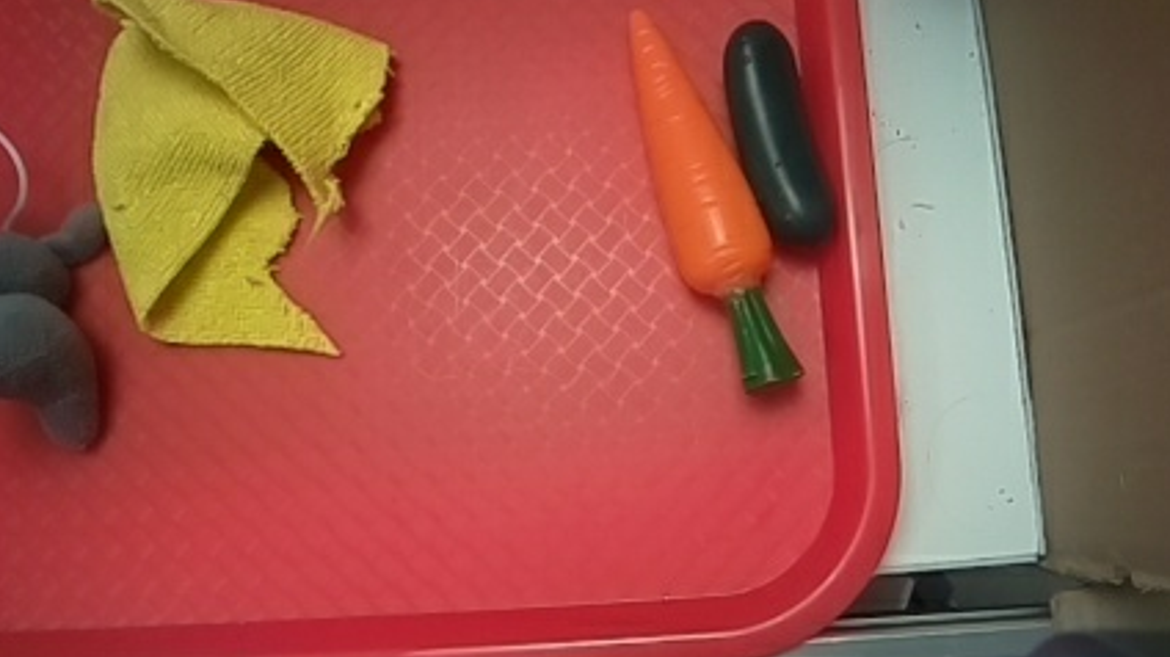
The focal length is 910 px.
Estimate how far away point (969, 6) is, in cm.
30.4
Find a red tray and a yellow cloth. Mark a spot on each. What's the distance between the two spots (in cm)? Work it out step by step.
Red tray: at (862, 213), depth ~ 28.1 cm
Yellow cloth: at (211, 172), depth ~ 27.2 cm
Difference in the image plane ~ 19.9 cm
Depth difference = 28.1 - 27.2 = 0.9 cm
Distance = sqrt(difference in the image plane**2 + depth difference**2) = sqrt(19.9**2 + 0.9**2) = 19.9 cm
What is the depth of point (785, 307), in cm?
28.8
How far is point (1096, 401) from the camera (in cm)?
24.8
